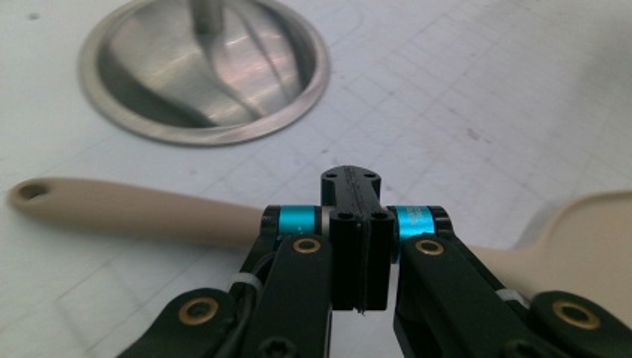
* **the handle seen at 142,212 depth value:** 131 mm
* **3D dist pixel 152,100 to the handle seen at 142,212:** 72 mm
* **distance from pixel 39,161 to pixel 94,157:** 23 mm
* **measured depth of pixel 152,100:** 173 mm
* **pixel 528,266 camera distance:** 156 mm
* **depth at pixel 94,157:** 156 mm
